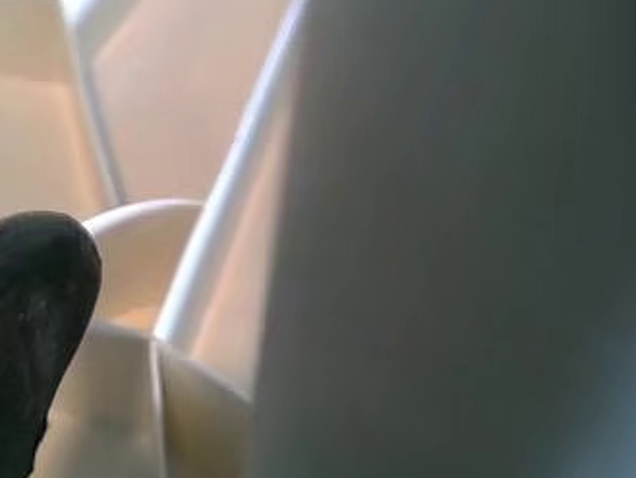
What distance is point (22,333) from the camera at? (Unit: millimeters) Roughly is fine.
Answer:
75 mm.
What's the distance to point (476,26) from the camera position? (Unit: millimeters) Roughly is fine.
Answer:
69 mm.
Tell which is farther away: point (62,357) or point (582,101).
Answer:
Point (62,357).
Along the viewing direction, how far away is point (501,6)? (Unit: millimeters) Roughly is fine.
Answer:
68 mm.
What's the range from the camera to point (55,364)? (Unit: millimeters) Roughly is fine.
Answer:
83 mm.
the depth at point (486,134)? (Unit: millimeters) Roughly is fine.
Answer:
68 mm.
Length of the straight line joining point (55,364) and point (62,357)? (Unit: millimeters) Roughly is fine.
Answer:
2 mm.
